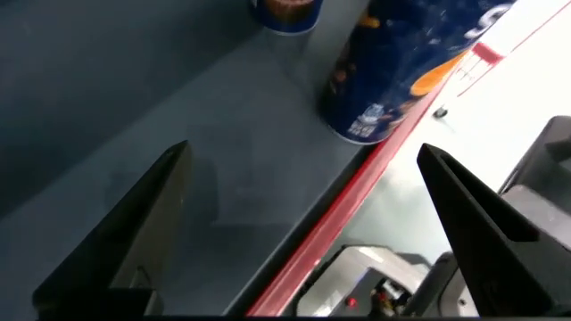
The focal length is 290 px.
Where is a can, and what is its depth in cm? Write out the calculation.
Location: (288, 17)
Edge pixels: (255, 17), (318, 17)
Size in pixels = 318 − 255 = 63 px
Physical size ≈ 5.7 cm
Distance = focal length × physical size ÷ size in pixels = 290 × 5.7 ÷ 63 = 26.2 cm
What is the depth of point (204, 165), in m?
0.207
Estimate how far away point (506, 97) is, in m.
1.654
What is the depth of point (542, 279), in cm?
6.8
